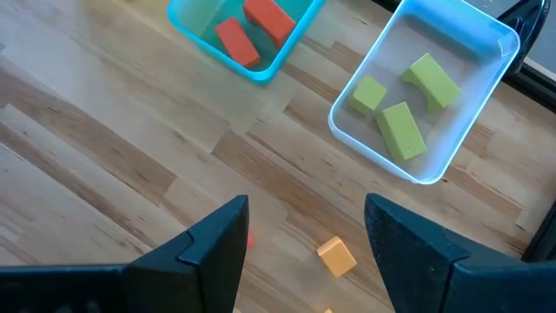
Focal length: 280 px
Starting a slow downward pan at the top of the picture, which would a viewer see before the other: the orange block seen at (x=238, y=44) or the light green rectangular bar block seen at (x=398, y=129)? the orange block
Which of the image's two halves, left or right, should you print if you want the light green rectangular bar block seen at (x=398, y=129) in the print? right
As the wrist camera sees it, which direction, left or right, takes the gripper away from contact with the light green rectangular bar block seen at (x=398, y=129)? left
